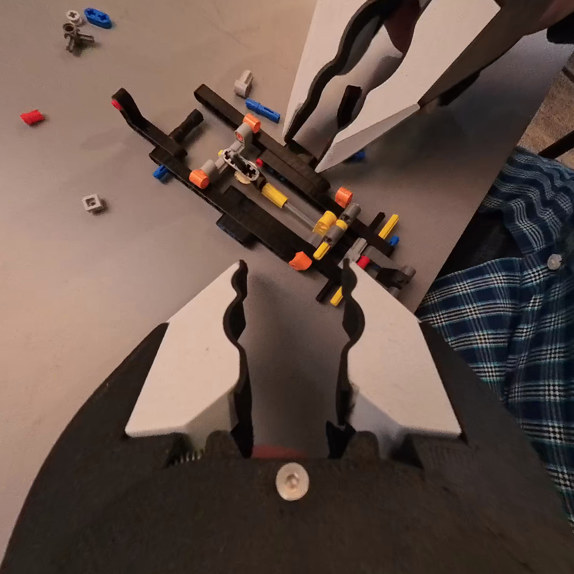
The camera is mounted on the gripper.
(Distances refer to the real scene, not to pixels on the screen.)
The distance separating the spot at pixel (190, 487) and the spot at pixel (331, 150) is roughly 6.5 in.
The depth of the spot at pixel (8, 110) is 6.6 in.
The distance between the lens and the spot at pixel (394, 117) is 5.6 in.
